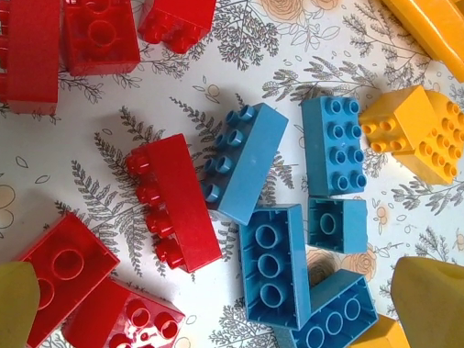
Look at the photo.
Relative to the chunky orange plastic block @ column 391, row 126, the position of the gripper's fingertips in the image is lower.
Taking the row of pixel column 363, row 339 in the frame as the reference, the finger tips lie above it.
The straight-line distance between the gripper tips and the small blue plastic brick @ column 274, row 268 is 4.6 inches.
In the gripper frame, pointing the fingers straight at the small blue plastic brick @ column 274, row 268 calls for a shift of 1.4 inches to the right and 3.0 inches down.
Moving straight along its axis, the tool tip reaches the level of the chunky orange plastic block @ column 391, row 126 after 6.0 inches.
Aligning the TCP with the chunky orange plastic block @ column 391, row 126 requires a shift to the right.
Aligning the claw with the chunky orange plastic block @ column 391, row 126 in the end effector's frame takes 4.8 inches to the right and 0.9 inches down.
